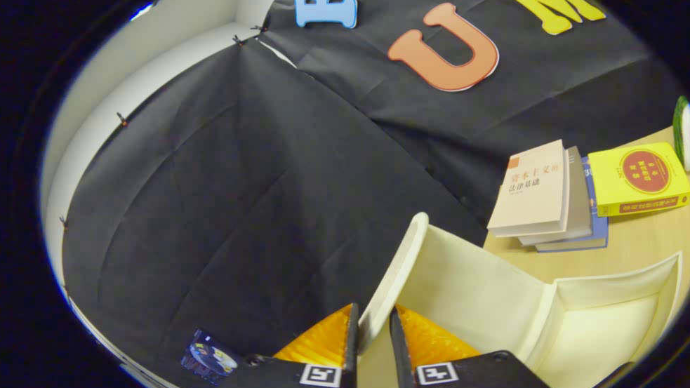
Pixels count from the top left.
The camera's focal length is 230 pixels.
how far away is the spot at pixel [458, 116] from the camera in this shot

68.2 cm from the camera.

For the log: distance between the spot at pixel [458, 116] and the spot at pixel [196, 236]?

Somewhere around 108.2 cm.

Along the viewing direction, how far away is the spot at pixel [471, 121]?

65.6 cm from the camera.

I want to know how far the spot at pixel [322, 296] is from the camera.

80.0 cm, roughly.

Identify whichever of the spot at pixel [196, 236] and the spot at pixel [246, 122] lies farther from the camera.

The spot at pixel [246, 122] is further away.

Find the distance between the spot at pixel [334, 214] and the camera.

Depth: 86.7 cm.

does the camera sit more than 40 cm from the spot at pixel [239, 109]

Yes

